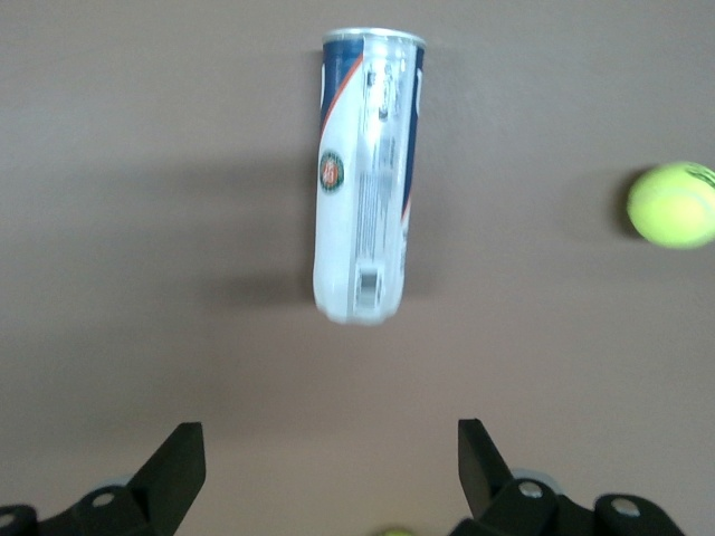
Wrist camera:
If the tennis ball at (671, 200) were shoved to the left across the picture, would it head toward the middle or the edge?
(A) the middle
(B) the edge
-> A
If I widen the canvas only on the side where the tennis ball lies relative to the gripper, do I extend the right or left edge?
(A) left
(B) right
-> B
